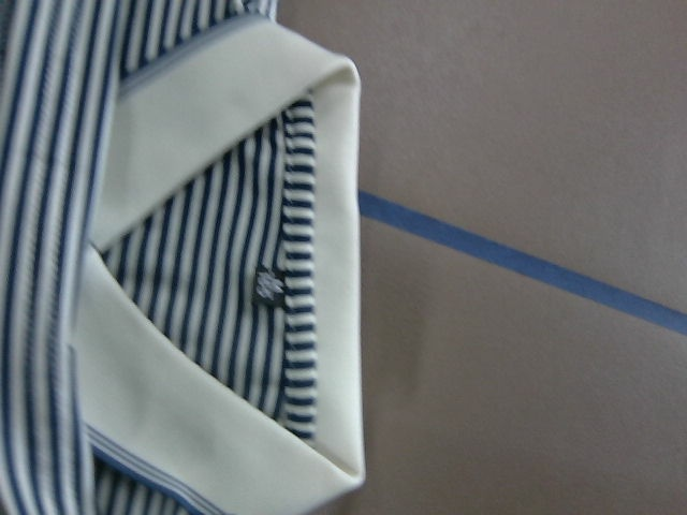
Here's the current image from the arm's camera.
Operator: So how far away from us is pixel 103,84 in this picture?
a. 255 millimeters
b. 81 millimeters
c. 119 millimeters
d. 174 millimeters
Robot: d.
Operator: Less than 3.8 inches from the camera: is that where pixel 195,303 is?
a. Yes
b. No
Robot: b.
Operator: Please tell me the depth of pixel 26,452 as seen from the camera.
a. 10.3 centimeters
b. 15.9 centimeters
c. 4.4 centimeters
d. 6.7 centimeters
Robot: b.
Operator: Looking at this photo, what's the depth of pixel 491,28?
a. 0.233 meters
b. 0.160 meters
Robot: a.
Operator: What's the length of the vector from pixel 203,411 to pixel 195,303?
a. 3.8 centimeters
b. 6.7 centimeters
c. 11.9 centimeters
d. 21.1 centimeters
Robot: a.
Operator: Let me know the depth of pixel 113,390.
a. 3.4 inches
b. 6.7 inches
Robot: b.
